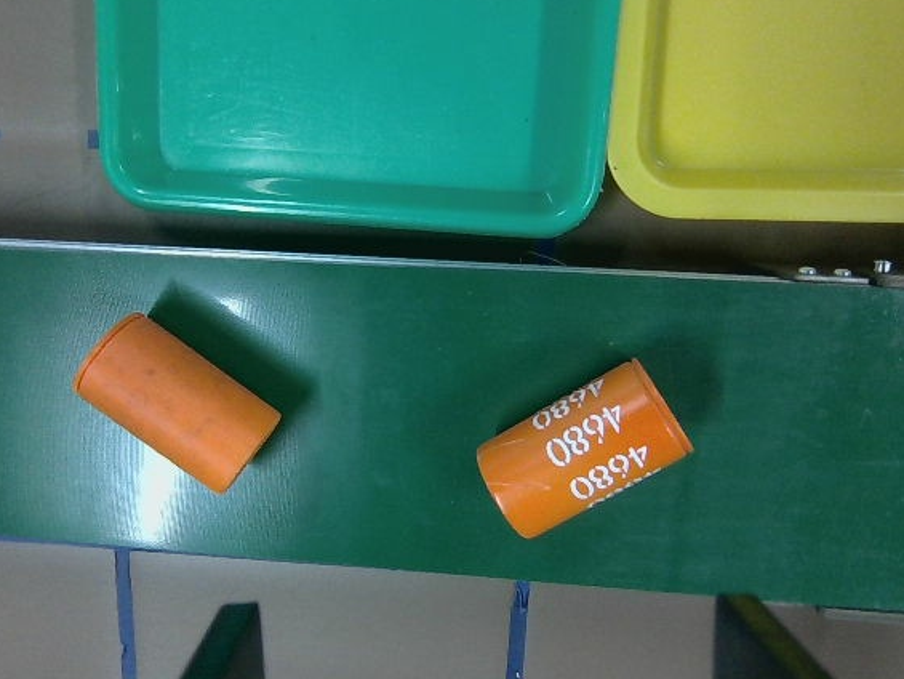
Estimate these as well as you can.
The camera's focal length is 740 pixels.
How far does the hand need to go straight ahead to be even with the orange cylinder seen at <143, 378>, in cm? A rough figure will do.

Roughly 17 centimeters.

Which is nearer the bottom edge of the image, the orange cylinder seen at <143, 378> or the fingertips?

The fingertips.

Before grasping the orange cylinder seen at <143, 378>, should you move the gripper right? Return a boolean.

False

